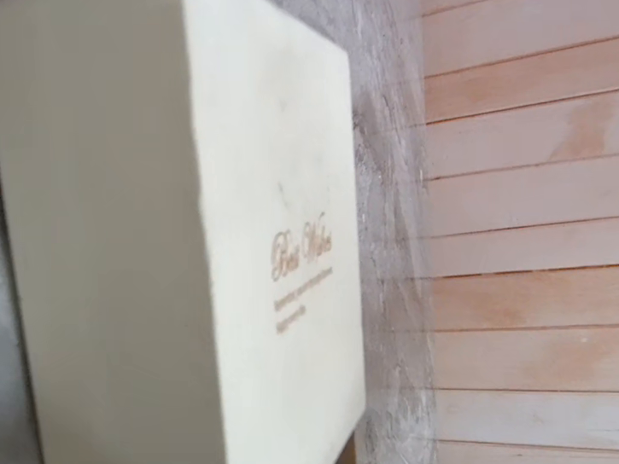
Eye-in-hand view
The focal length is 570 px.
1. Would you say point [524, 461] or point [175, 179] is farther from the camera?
Point [524, 461], it's more distant.
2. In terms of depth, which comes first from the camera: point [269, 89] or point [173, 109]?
Point [173, 109].
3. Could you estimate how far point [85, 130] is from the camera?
Roughly 8.1 centimetres from the viewpoint.
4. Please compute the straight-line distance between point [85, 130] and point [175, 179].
About 1.5 centimetres apart.
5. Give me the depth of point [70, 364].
Close to 8.5 centimetres.
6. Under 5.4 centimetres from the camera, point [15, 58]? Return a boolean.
False
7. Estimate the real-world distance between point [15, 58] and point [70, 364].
Best guess: 4.4 centimetres.
